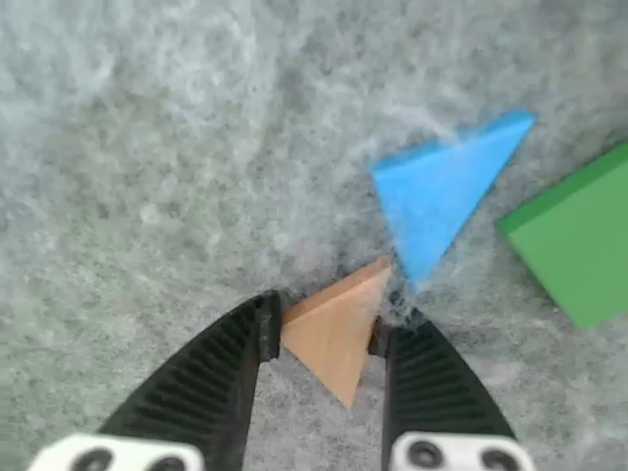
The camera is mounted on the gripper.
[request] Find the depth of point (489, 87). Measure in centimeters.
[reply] 9.2 cm
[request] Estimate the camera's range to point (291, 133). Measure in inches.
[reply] 3.9 in
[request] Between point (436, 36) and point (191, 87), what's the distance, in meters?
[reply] 0.052 m
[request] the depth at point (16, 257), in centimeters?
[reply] 11.8 cm
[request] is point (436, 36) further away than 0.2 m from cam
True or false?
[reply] False
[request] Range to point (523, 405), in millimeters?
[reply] 134 mm
